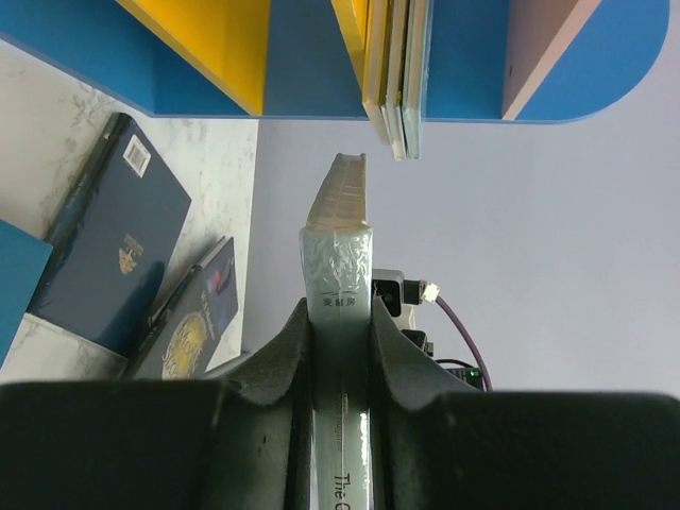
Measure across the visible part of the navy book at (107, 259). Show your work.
Physical size ≈ 21.3 cm
Edges: (79, 334), (151, 145)
Size in pixels = √((151 - 79)² + (334 - 145)²) = 202 px
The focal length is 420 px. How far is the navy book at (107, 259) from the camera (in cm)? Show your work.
Depth = focal length · physical size / size in pixels = 420 · 21.3 / 202 = 44.3 cm
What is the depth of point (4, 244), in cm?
29.8
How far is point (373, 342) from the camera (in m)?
0.111
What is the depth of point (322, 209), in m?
0.130
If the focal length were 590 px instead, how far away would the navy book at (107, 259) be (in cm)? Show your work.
Depth = focal length · physical size / size in pixels = 590 · 21.3 / 202 = 62.2 cm
